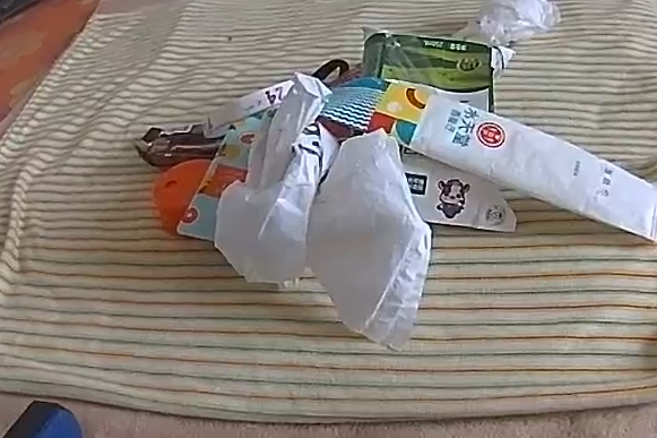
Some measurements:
The crumpled white bag: how long?
a: 4.1 centimeters b: 8.6 centimeters
Answer: b: 8.6 centimeters
What's the camera depth reading for the crumpled white bag?
a: 48.4 centimeters b: 19.3 centimeters c: 30.6 centimeters
Answer: c: 30.6 centimeters
What's the actual width across the crumpled white bag?
a: 5.6 centimeters b: 11.3 centimeters
Answer: a: 5.6 centimeters
